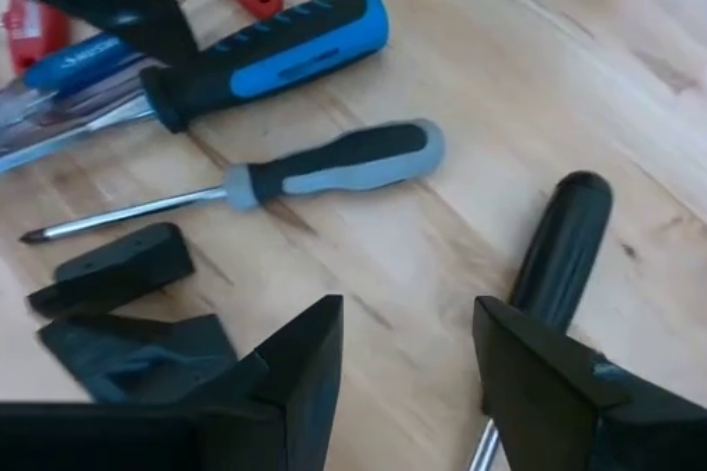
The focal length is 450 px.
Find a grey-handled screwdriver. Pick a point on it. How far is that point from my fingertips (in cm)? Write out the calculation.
Where the fingertips would meet: pixel (412, 309), depth ~ 10.9 cm
Grey-handled screwdriver: pixel (324, 160), depth ~ 20.5 cm
Forward = object depth - fingertip depth = 20.5 - 10.9 = 9.6 cm
Right of the fingertips ~ -3.0 cm
Down from the fingertips ~ -5.1 cm
Distance = sqrt(forward**2 + right**2 + down**2) = sqrt(9.6**2 + (-3.0)**2 + (-5.1)**2) = 11.3 cm
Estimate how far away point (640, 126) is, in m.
0.241
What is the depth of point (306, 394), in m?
0.068
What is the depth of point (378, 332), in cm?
20.8
